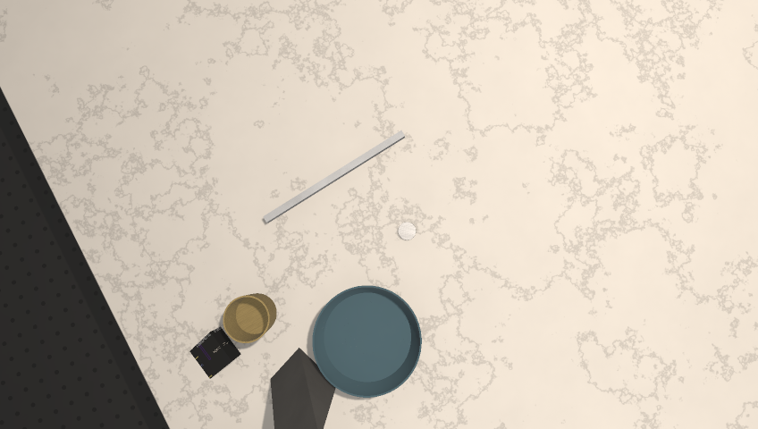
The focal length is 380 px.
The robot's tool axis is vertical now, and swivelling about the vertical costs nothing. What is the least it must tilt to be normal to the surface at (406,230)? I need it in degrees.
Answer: 0 deg
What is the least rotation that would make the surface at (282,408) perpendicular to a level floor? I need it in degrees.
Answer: 25 deg
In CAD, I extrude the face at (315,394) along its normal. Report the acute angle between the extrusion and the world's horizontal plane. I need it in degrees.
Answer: 0 deg
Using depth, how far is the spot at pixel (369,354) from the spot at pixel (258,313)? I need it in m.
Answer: 0.14 m
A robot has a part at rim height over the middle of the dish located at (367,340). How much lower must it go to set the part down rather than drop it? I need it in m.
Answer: 0.02 m
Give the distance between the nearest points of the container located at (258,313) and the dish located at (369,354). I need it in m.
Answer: 0.05 m
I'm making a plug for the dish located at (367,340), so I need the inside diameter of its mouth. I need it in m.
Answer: 0.12 m
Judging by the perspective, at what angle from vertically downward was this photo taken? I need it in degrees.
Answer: 5 deg
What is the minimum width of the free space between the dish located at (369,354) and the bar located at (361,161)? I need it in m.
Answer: 0.12 m
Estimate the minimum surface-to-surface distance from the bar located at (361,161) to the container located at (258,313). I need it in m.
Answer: 0.08 m
